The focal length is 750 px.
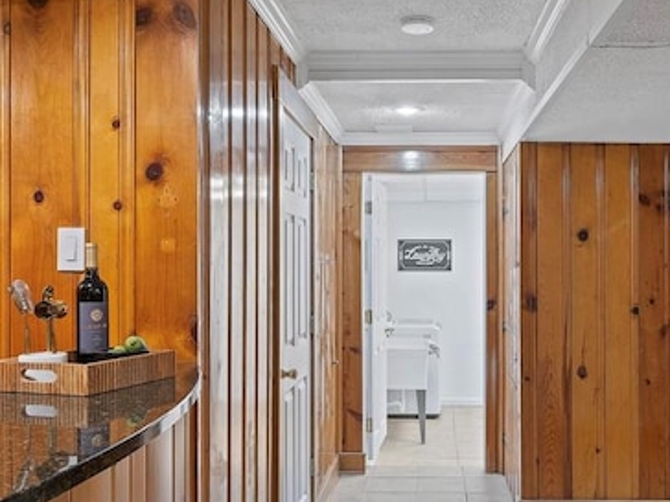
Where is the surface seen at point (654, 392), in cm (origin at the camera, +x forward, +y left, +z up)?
(390, -173, -77)

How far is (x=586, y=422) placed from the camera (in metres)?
3.95

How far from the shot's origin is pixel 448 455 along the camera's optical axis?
568 centimetres

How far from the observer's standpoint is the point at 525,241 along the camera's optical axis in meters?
4.03

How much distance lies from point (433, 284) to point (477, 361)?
38.3 inches

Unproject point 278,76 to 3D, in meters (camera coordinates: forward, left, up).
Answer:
(3.03, 0.21, 0.69)

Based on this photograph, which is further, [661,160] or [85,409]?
[661,160]

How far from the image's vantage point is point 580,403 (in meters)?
3.95

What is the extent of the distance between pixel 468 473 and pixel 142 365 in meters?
3.82

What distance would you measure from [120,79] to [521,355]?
2.70 meters

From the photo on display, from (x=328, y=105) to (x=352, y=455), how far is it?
7.84 feet

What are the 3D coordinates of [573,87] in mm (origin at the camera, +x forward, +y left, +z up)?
(2750, -889, 610)

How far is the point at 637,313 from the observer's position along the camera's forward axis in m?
3.92

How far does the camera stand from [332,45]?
332cm

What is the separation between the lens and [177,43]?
2079 mm

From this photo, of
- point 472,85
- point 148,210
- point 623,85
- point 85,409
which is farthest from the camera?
point 472,85

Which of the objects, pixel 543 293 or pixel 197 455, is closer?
pixel 197 455

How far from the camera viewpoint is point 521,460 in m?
4.01

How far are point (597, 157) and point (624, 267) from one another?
619mm

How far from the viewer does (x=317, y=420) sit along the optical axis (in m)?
4.13

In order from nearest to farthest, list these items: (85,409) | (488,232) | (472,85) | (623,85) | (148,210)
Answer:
(85,409) < (148,210) < (623,85) < (472,85) < (488,232)

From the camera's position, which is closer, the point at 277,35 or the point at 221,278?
the point at 221,278

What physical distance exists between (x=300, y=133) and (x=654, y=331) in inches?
84.4
